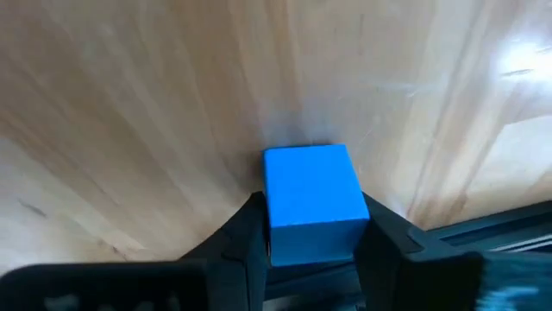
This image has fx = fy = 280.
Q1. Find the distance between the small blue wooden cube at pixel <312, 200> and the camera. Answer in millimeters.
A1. 84 millimeters.

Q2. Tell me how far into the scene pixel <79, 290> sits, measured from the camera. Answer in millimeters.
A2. 37 millimeters.

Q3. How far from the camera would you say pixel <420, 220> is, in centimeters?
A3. 16.3 centimeters.

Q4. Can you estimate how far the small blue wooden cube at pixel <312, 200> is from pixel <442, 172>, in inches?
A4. 3.1 inches.

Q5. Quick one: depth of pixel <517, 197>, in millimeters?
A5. 164 millimeters.

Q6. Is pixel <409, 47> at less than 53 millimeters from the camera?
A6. No.

